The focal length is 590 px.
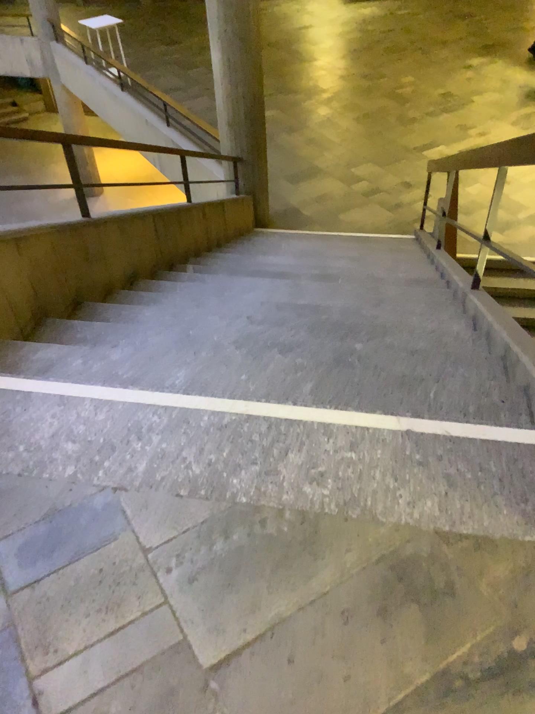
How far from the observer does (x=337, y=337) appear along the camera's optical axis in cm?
249

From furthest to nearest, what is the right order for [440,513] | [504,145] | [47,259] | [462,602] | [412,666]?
1. [504,145]
2. [47,259]
3. [440,513]
4. [462,602]
5. [412,666]

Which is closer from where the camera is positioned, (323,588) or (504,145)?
(323,588)

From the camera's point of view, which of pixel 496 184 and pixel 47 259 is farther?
pixel 496 184

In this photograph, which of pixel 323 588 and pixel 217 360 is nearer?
pixel 323 588

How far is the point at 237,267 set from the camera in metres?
4.18

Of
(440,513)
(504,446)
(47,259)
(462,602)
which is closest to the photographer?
(462,602)

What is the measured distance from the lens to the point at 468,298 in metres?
3.11

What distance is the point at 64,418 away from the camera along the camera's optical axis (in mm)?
1716

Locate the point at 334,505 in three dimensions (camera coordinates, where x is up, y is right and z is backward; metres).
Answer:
(-0.38, 0.17, -1.46)

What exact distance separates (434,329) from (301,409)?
127cm

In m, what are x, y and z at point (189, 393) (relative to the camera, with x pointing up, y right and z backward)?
(-0.14, -0.25, -1.93)

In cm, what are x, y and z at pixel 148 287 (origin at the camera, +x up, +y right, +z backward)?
(37, -70, -349)

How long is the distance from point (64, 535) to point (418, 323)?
76.3 inches

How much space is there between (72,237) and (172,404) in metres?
1.45

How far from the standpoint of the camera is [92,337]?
2445mm

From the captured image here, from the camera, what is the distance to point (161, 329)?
2625 millimetres

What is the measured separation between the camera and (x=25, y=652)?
123 cm

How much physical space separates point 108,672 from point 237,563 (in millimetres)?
340

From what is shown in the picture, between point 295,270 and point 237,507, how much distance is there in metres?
2.81

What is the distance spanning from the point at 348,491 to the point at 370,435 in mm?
208

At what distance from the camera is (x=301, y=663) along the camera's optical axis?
1.19 metres

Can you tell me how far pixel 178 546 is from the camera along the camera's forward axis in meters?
1.39
